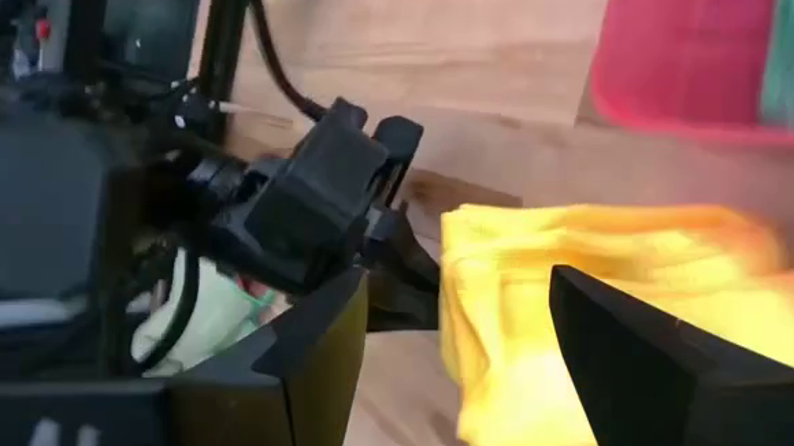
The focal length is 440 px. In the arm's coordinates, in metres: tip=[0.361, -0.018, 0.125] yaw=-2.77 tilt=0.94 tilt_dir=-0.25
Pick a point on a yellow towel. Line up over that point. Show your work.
Yellow towel: at (692, 256)
Spot straight below the gripper: (650, 278)
Gap right in the picture ≈ 0.014 m
Gap up in the picture ≈ 0.008 m
Picture right, in the arm's axes = (cos(yaw), sin(yaw)) = (cos(-2.77), sin(-2.77)) = (-0.932, -0.363)
Picture up, in the arm's axes = (-sin(yaw), cos(yaw)) = (0.363, -0.932)
Move = gap right × picture right + gap up × picture up = 0.014 × (-0.932, -0.363) + 0.008 × (0.363, -0.932) = (-0.010, -0.013) m
Target = tip + move = (0.361, -0.018) + (-0.010, -0.013) = (0.351, -0.031) m
Distance to move = √((-0.010)² + (-0.013)²) = 0.016 m
Already lined up (within 0.02 m)? 0.016 < 0.02, so yes
